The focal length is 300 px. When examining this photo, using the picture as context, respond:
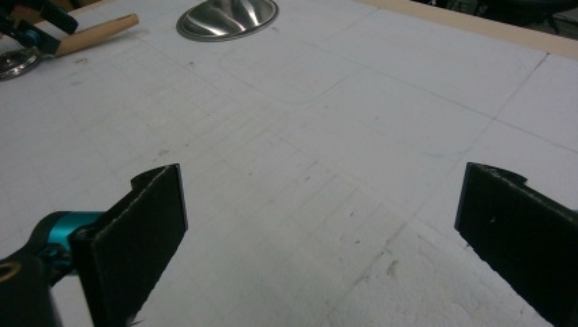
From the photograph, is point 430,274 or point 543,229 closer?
point 543,229

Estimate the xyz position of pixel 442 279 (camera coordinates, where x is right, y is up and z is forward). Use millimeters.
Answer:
(86, -65, 164)

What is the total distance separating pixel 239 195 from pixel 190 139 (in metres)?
0.081

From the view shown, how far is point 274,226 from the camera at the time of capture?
0.196 m

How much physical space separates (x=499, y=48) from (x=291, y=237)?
0.302m

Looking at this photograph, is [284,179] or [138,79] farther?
[138,79]

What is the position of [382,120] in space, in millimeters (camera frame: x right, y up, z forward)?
(80, 37, 254)

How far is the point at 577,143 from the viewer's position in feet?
0.714

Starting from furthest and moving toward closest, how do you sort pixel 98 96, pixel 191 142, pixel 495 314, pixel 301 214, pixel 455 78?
pixel 98 96 → pixel 455 78 → pixel 191 142 → pixel 301 214 → pixel 495 314

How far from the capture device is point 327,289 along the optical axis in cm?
16.7

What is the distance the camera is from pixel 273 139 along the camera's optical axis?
25.1 centimetres

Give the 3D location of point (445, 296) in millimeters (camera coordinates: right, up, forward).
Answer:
(84, -72, 159)

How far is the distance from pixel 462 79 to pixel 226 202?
24.6 cm

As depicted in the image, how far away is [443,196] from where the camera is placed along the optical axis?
19.9 centimetres

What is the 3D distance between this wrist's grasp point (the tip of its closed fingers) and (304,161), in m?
0.119

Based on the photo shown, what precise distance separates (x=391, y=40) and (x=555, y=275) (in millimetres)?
333

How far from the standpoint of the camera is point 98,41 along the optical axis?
1.319ft

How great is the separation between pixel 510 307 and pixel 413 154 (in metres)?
0.111

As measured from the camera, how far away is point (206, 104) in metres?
0.293

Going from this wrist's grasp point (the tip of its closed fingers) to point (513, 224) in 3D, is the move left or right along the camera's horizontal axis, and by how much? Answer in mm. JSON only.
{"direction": "right", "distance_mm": 43}

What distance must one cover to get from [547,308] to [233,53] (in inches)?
13.97

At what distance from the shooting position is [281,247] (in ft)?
0.611

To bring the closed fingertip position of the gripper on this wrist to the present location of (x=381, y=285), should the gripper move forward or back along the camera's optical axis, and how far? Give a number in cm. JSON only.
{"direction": "forward", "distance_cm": 5.3}

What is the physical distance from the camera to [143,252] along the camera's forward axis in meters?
0.070

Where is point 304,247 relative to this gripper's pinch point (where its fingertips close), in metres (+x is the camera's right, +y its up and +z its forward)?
(0.001, -0.046, 0.072)

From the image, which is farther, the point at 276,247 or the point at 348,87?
the point at 348,87

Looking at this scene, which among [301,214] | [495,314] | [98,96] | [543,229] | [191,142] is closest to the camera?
[543,229]
